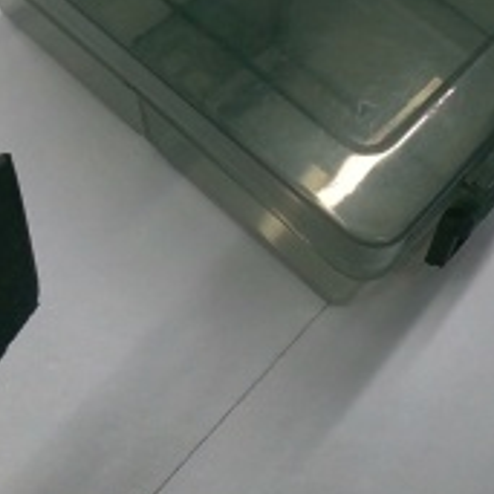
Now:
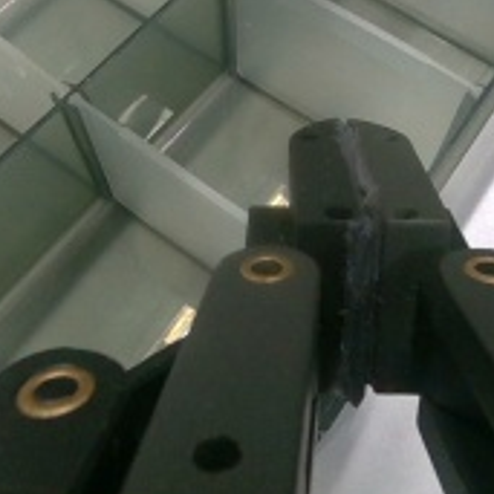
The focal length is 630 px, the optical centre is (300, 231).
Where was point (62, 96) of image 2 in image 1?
out of view
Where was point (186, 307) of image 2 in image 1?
[342, 144]
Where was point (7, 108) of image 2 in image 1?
out of view
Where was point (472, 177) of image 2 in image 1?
out of view
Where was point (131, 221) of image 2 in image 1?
[298, 69]
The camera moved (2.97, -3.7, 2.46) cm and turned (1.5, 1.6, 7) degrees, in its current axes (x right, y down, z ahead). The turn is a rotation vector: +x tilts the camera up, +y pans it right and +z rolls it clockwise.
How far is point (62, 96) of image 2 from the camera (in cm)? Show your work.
Same point in image 1: out of view, so can't triangulate
Depth ≈ 11.7 cm
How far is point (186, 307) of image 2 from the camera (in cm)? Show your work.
Same point in image 1: (342, 144)
Lens distortion: small
With the camera's turn undone = (342, 144) rotated by (-1.5, -1.6, -7) degrees = (314, 157)
Disparity in y = 157 − 307 = -150 px
Pixels from centre = 157 − 231 = -74 px
Depth = (focal length × move down − pixels from centre × move ahead) / disparity = (630 × (-3.7) − (-74) × 2.46) / (-150) = (-2331 − (-182.04)) / (-150) = -2148.96 / (-150) = 14.3 cm
